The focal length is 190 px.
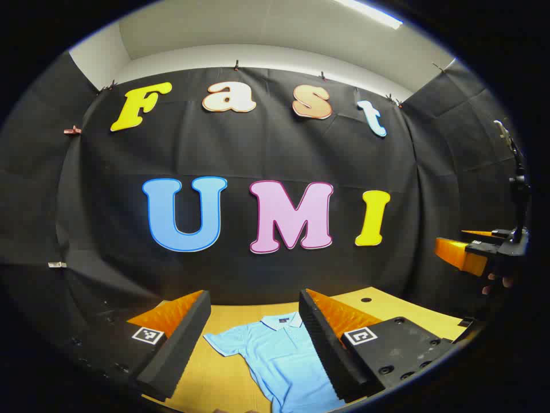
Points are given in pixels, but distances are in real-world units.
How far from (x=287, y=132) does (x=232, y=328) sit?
0.91m

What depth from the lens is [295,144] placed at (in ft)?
2.43

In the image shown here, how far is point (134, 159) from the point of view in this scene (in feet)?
1.91

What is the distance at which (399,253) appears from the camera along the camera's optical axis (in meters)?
0.83

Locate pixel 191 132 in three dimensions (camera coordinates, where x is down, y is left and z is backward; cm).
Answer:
(-34.6, 33.1, -64.3)

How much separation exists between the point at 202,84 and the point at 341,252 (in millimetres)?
1105

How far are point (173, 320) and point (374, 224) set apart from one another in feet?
2.99

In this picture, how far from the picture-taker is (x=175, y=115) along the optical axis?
62.1 centimetres

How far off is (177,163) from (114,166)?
322 mm

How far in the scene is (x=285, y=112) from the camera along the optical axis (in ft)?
2.43

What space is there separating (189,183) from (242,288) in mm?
530

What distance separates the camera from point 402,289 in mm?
821

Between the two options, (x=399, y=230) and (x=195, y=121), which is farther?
(x=399, y=230)

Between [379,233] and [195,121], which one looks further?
[379,233]

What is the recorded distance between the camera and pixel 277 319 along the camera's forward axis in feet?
1.96

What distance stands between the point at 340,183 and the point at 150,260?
890 millimetres

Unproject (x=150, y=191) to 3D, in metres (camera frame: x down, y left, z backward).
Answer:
(-0.070, 0.477, -0.597)

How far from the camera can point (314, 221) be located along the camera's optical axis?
741 millimetres

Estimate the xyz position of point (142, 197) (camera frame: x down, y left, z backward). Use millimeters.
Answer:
(-43, 516, -591)

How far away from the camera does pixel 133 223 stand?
0.58m
